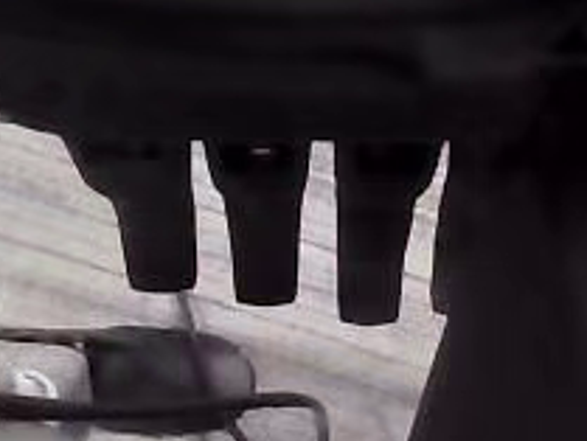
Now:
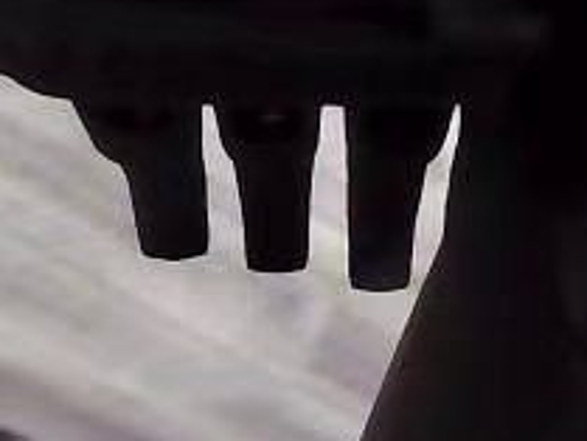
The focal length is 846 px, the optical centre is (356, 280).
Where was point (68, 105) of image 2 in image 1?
moved
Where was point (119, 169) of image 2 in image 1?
moved
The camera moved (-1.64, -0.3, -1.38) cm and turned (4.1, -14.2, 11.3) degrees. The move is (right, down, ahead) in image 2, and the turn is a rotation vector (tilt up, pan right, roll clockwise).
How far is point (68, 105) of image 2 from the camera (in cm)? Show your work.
Same point in image 1: it moved, so can't triangulate
Depth ~ 5.3 cm
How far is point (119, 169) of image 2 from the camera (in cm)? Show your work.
Same point in image 1: it moved, so can't triangulate
Depth ~ 5.5 cm
